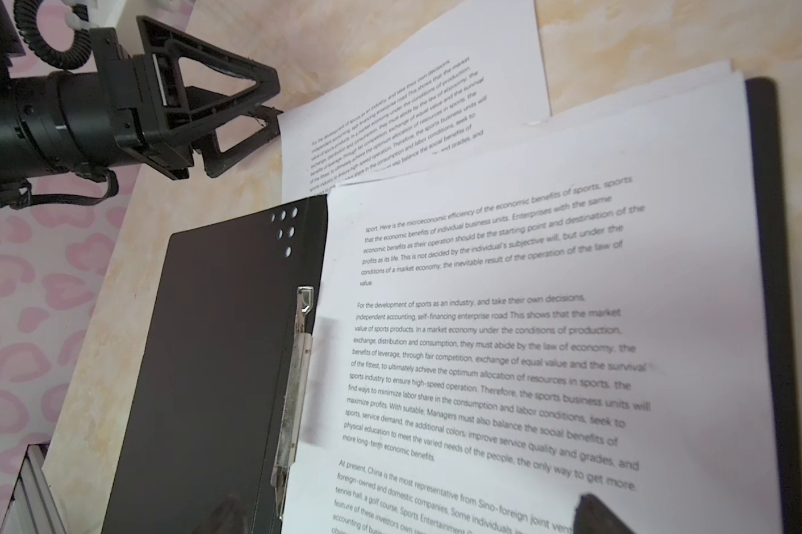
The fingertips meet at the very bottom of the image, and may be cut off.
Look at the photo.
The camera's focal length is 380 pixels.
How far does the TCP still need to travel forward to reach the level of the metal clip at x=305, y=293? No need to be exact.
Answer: It's 16 cm.
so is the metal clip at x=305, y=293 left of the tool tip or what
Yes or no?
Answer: yes
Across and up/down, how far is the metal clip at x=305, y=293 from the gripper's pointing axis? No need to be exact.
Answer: Go 6 cm to the left and 2 cm down.
